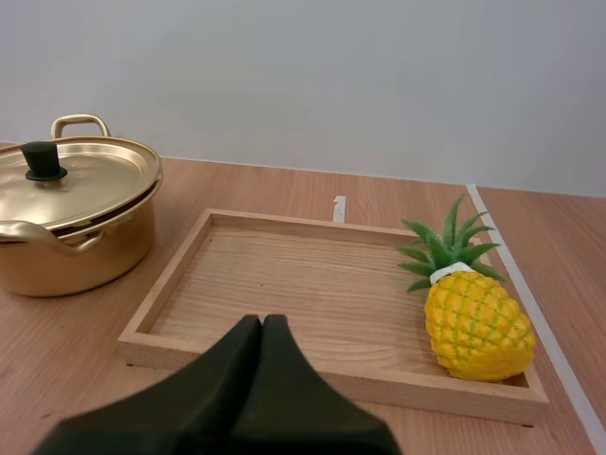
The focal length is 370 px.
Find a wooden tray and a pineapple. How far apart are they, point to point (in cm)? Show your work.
Wooden tray: at (329, 275), depth ≈ 31.0 cm
Pineapple: at (478, 327), depth ≈ 20.4 cm
Difference in the image plane ≈ 7.9 cm
Depth difference = 31.0 − 20.4 = 10.6 cm
Distance = √(difference in the image plane² + depth difference²) = √(7.9² + 10.6²) = 13.2 cm
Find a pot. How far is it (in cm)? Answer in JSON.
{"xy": [77, 194], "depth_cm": 27.5}
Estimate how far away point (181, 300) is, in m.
0.279
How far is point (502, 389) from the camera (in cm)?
21.2
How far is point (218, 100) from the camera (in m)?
0.447
